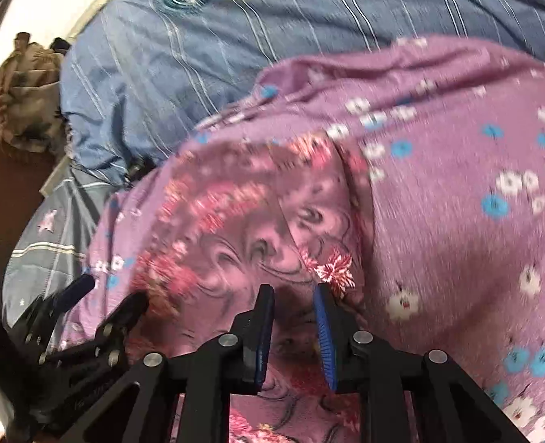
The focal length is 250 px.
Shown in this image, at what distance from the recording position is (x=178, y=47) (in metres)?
0.339

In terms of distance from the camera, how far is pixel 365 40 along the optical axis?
278 mm

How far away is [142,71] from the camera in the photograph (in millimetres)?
378

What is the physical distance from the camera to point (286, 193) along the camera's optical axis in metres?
0.181

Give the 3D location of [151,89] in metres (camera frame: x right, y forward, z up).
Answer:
(-0.239, 0.397, 0.256)

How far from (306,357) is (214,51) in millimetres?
432

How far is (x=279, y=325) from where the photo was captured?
0.125 meters

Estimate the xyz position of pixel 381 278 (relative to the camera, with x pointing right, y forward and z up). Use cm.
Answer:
(7.1, 15.1, -3.8)

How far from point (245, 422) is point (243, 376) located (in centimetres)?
7.6

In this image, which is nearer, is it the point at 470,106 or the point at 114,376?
the point at 114,376

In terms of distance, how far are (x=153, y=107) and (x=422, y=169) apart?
1.554 ft

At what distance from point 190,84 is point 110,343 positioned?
41.0 cm

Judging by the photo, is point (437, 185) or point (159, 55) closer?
point (437, 185)

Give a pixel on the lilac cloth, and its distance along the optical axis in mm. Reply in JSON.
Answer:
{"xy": [469, 212], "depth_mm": 142}

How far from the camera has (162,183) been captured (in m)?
0.406

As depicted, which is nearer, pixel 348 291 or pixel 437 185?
pixel 348 291

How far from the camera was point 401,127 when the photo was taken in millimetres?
218

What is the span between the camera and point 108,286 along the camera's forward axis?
300 millimetres
